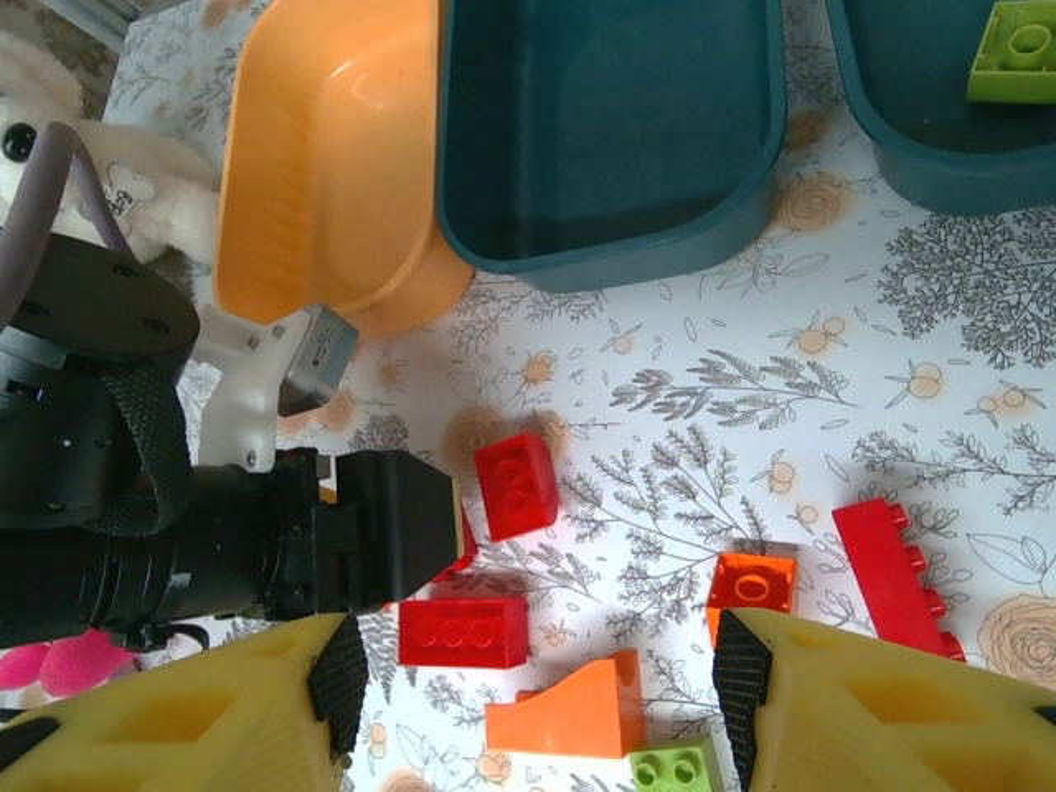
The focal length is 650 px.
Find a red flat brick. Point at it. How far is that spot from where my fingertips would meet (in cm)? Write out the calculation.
Where the fingertips would meet: at (541, 640), depth: about 9.3 cm
Red flat brick: at (466, 631), depth: about 30.9 cm
Forward = object depth - fingertip depth = 30.9 - 9.3 = 21.6 cm
Right of the fingertips: about -3.3 cm
Down from the fingertips: about 7.8 cm
Distance = sqrt(forward^2 + right^2 + down^2) = sqrt(21.6^2 + (-3.3)^2 + 7.8^2) = 23.2 cm
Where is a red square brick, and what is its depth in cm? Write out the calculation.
Location: (515, 482)
Opposite edges: (508, 438), (527, 534)
Apparent size = sqrt((527 - 508)^2 + (534 - 438)^2) = 98 px
Actual size: about 4.7 cm
Distance from the camera = focal length * actual size / apparent size = 650 * 4.7 / 98 = 31.2 cm
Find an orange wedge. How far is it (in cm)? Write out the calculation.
Location: (570, 718)
Opposite edges: (486, 720), (641, 702)
Apparent size = sqrt((641 - 486)^2 + (720 - 702)^2) = 156 px
Actual size: about 6.9 cm
Distance from the camera = focal length * actual size / apparent size = 650 * 6.9 / 156 = 28.8 cm
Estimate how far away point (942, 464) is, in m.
0.254
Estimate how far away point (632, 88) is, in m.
0.355
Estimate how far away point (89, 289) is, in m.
0.164
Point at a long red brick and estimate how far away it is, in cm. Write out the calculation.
Location: (900, 578)
Opposite edges: (863, 599), (922, 576)
Apparent size = sqrt((922 - 863)^2 + (599 - 576)^2) = 63 px
Actual size: about 2.1 cm
Distance from the camera = focal length * actual size / apparent size = 650 * 2.1 / 63 = 21.7 cm
